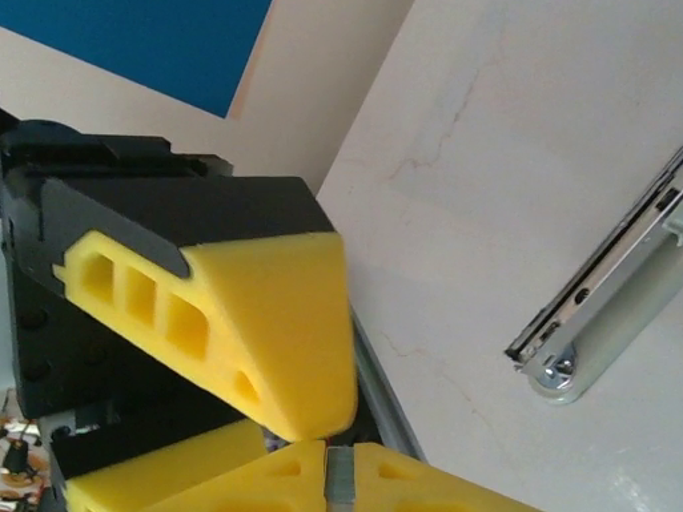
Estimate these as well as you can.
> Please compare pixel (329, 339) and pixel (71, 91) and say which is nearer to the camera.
Pixel (329, 339).
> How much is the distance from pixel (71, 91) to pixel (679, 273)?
24.4 in.
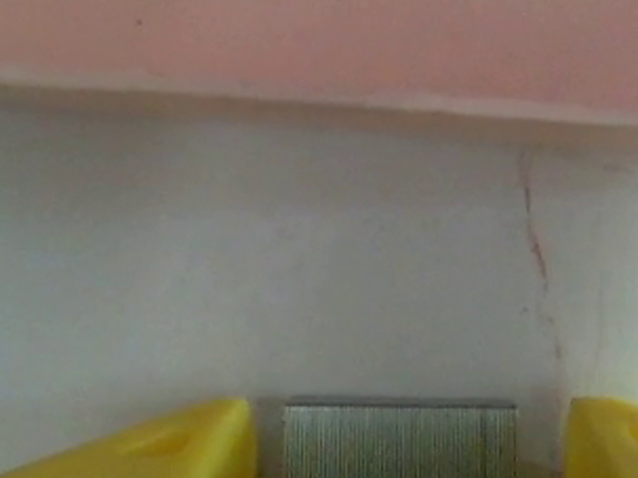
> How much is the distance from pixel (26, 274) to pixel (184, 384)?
0.9 in.
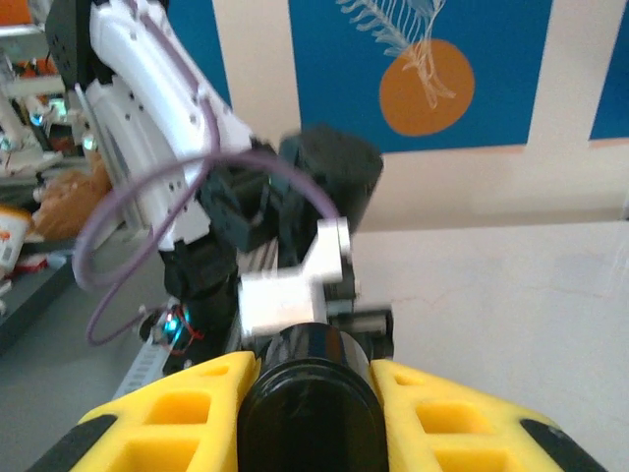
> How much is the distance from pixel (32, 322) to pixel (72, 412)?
8.3 in.
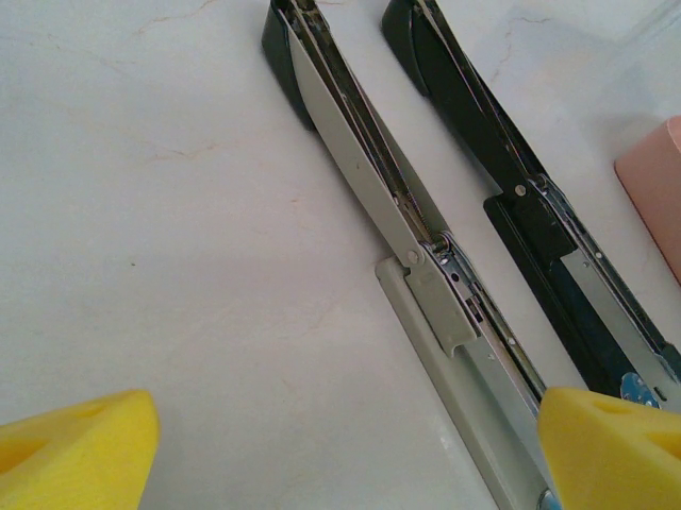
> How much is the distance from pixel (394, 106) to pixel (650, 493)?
8.5 in.
